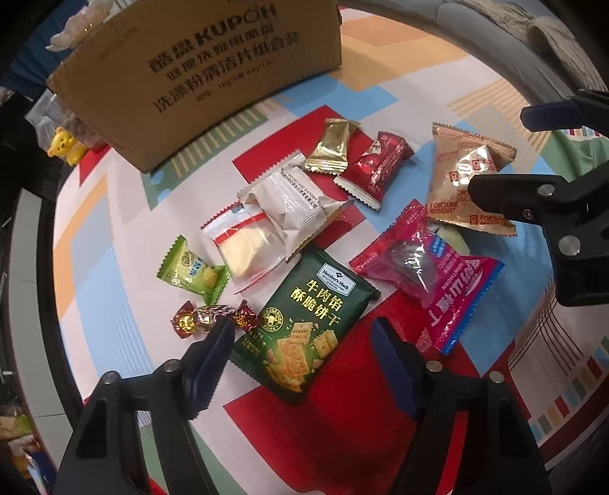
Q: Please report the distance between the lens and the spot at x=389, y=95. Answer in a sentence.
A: The distance from the camera to the spot at x=389, y=95 is 16.6 cm.
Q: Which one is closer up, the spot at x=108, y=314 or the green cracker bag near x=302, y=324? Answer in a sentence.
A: In the depth comparison of the spot at x=108, y=314 and the green cracker bag near x=302, y=324, the closer one is the green cracker bag near x=302, y=324.
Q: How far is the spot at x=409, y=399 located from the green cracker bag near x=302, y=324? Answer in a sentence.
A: The segment joining the spot at x=409, y=399 and the green cracker bag near x=302, y=324 has a length of 7.1 cm.
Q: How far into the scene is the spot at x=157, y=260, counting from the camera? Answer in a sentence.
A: As far as I can tell, the spot at x=157, y=260 is 16.2 cm from the camera.
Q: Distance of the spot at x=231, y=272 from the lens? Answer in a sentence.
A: Along the camera's viewing axis, the spot at x=231, y=272 is 14.1 cm out.
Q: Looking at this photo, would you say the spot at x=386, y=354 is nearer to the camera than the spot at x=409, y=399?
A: Nope
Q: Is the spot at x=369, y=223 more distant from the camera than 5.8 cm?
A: Yep
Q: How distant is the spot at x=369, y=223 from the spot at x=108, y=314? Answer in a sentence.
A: Measured point to point, the spot at x=108, y=314 and the spot at x=369, y=223 are 23.7 cm apart.
